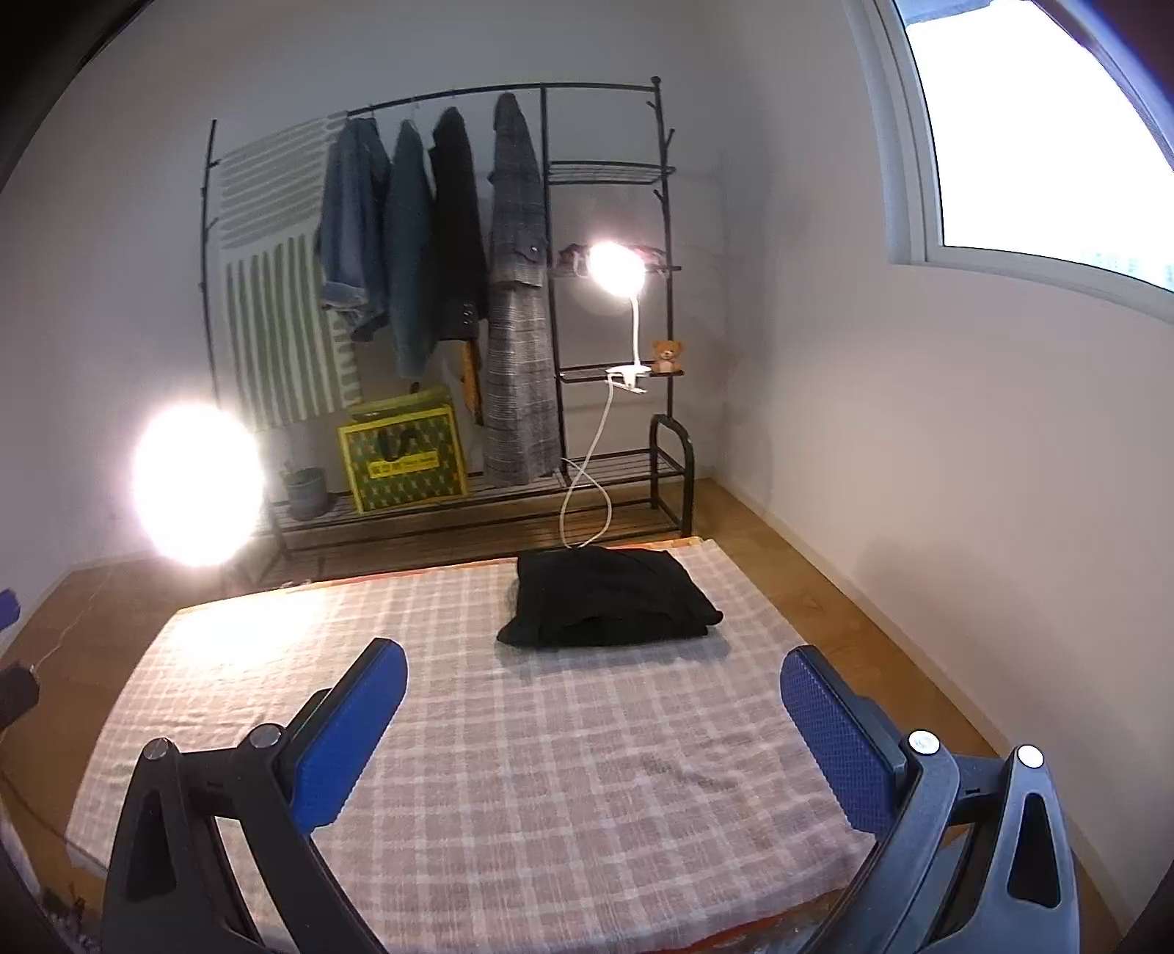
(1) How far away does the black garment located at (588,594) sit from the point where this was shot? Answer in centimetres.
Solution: Around 63.1 centimetres
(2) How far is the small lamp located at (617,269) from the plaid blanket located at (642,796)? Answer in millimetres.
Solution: Around 994 millimetres
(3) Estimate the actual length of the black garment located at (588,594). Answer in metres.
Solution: Around 0.263 metres
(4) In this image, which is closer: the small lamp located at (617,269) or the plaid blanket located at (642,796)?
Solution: The plaid blanket
